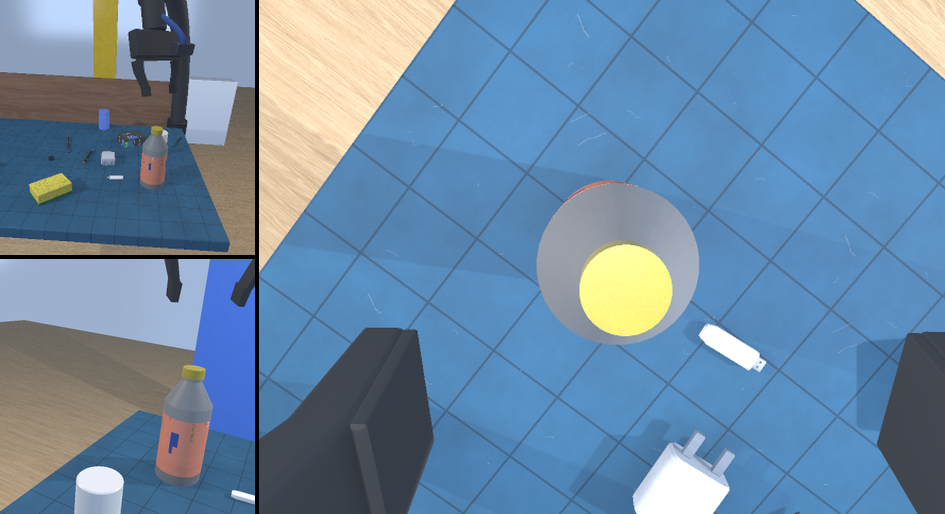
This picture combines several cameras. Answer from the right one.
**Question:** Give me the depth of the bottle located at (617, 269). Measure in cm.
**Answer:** 18.6

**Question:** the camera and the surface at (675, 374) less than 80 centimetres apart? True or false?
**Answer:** true

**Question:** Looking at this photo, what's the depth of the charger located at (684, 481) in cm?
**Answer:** 34.5

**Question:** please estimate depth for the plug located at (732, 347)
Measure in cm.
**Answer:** 35.3

